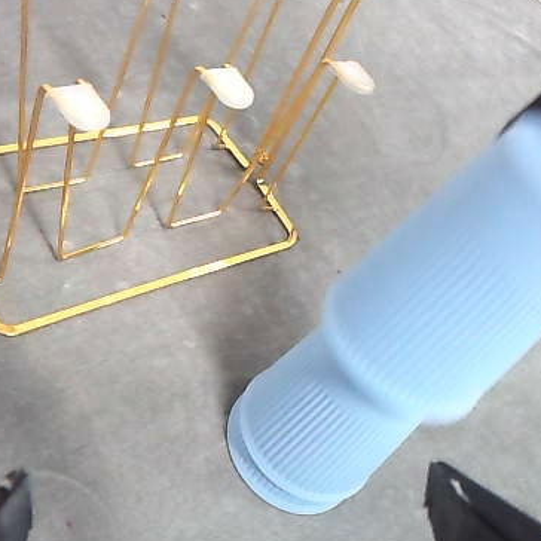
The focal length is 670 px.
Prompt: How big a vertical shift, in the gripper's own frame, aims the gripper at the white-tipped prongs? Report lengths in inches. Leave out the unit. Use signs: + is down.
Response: -2.6

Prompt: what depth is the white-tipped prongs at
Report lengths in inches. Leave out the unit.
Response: 12.7

